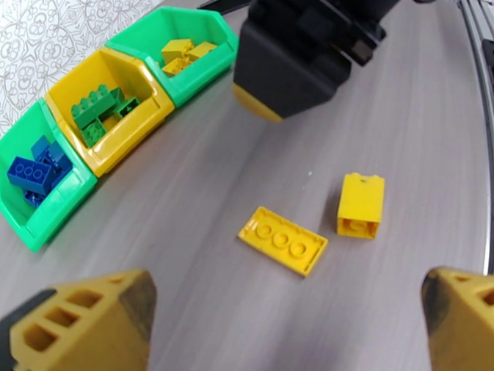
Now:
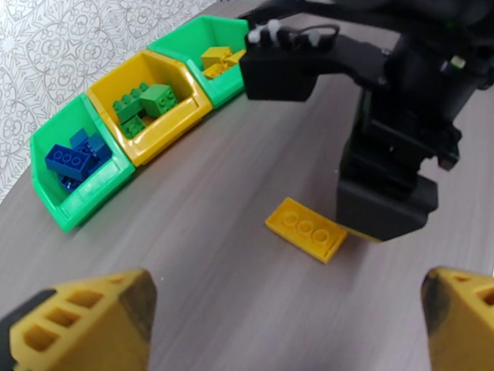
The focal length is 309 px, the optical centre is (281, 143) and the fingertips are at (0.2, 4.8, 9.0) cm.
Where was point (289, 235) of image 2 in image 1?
[265, 248]
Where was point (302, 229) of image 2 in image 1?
[279, 241]
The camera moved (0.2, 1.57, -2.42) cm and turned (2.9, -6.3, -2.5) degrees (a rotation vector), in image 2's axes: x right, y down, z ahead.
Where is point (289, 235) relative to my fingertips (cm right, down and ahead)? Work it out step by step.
Same point in image 1: (265, 248)
Lens distortion: small
Without the rotation = (265, 248) rotated by (-2.9, 6.3, 2.5) degrees = (294, 266)
Parallax in y = 266 − 235 = 31 px
Pixels from centre = 266 − 143 = 123 px
Depth = (focal length × move down − pixels from centre × move ahead) / parallax = (309 × 1.57 − 123 × (-2.42)) / 31 = (485.13 − (-297.66)) / 31 = 782.79 / 31 = 25.3 cm
Right of the camera ≈ 0.7 cm
Down from the camera ≈ 7.8 cm
From the fingertips = (right, down, depth) − fingertips = (0.7, 7.8, 25.3) − (0.2, 4.8, 9.0) = (0.5, 3.0, 16.3) cm
Between the fingers? no
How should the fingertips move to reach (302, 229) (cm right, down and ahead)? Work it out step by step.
Same point in image 1: (279, 241)
Lens distortion: small
Without the rotation = (279, 241) rotated by (-2.9, 6.3, 2.5) degrees = (309, 260)
Parallax in y = 260 − 229 = 31 px
Pixels from centre = 260 − 143 = 117 px
Depth = (focal length × move down − pixels from centre × move ahead) / parallax = (309 × 1.57 − 117 × (-2.42)) / 31 = (485.13 − (-283.14)) / 31 = 768.27 / 31 = 24.8 cm
Right of the camera ≈ 1.8 cm
Down from the camera ≈ 7.1 cm
From the fingertips = (right, down, depth) − fingertips = (1.8, 7.1, 24.8) − (0.2, 4.8, 9.0) = (1.6, 2.3, 15.8) cm
Between the fingers? no
